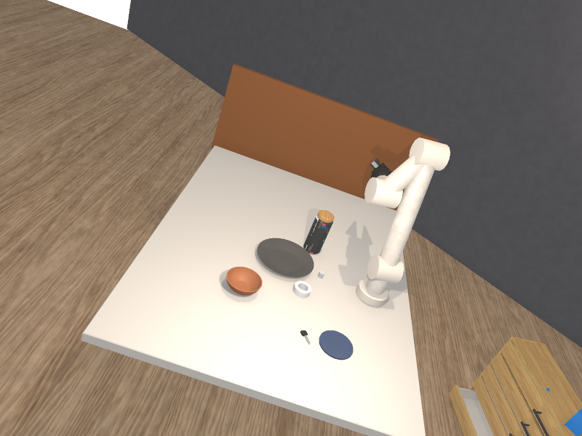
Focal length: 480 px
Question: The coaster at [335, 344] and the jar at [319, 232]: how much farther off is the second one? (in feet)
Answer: Approximately 0.9 ft.

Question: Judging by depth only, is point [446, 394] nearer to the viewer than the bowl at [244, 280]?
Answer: No.

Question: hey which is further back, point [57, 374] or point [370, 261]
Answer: Point [57, 374].

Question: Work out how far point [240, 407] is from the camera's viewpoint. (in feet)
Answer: Approximately 6.7 ft.

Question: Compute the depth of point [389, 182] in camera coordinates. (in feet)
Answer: Approximately 4.6 ft.

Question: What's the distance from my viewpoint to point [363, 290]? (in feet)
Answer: Approximately 4.9 ft.

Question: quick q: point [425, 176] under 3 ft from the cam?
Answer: No.

